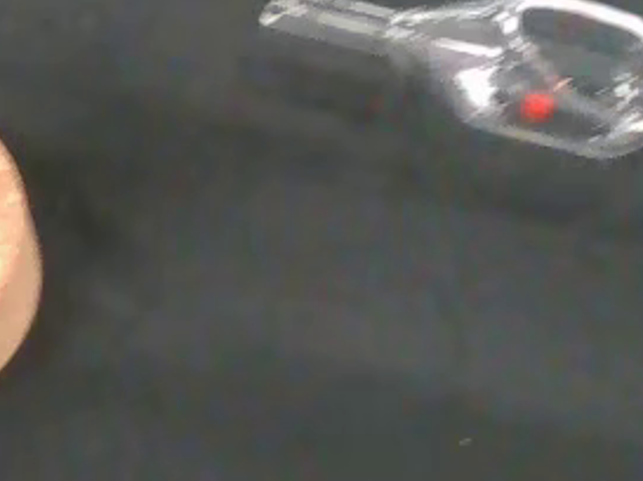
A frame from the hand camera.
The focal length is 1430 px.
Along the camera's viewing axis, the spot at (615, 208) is 37.4 centimeters out.
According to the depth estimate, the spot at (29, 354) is 34.3 centimeters from the camera.
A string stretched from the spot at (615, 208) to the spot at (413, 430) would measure 8.2 centimeters.
